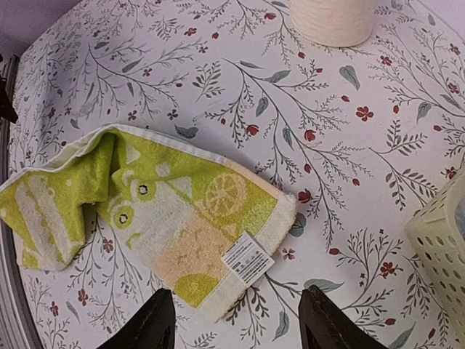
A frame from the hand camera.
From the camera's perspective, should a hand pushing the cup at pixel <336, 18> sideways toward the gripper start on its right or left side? Right
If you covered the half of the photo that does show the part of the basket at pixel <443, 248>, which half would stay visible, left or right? Left
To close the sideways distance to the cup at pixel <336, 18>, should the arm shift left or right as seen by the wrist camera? Right
